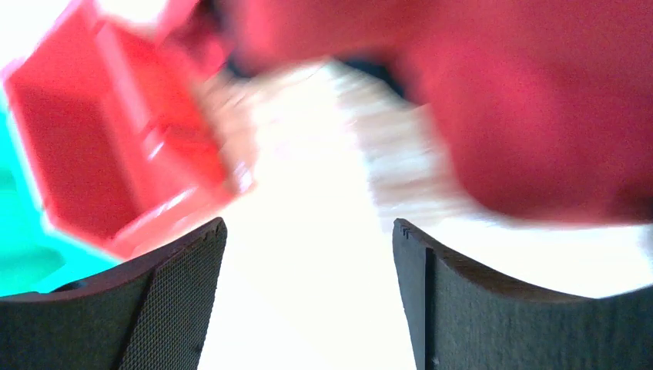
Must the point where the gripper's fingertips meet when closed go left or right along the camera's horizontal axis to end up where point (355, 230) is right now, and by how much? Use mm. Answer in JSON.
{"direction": "right", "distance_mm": 30}

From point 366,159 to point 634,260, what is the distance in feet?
0.563

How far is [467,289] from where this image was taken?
73 mm

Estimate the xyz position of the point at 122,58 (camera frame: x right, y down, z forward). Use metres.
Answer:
(-0.141, -0.088, 0.231)

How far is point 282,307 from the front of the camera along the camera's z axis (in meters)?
0.269

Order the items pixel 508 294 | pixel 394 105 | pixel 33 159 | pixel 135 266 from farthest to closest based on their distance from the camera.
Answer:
pixel 33 159 > pixel 394 105 > pixel 135 266 > pixel 508 294

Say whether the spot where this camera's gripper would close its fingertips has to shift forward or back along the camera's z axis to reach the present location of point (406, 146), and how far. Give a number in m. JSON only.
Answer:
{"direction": "forward", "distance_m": 0.087}

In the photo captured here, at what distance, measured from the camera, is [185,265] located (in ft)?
0.337

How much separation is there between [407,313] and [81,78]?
0.330 meters

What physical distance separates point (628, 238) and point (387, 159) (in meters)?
0.150

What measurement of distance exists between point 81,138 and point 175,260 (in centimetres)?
28.2

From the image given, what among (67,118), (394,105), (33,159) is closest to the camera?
(394,105)

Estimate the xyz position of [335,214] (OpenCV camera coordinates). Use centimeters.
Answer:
(0.9, 2.4, 25.4)

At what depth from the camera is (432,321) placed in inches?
3.72

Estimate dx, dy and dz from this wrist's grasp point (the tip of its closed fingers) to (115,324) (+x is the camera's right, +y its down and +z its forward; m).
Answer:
(-0.037, 0.010, -0.081)

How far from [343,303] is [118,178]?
24.3cm

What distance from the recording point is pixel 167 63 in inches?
10.74

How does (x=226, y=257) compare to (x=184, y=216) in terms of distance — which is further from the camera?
(x=226, y=257)

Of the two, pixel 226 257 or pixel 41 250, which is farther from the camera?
pixel 41 250

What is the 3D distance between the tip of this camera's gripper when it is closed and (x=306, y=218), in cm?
11.4

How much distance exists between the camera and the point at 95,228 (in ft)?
0.904

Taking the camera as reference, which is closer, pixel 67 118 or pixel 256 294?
pixel 256 294

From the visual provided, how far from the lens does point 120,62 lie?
230 millimetres

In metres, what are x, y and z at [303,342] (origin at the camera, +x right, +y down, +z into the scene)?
(-0.016, 0.127, 0.263)

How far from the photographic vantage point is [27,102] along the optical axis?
0.277m

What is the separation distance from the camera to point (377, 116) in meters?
0.243

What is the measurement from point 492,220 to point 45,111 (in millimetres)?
372
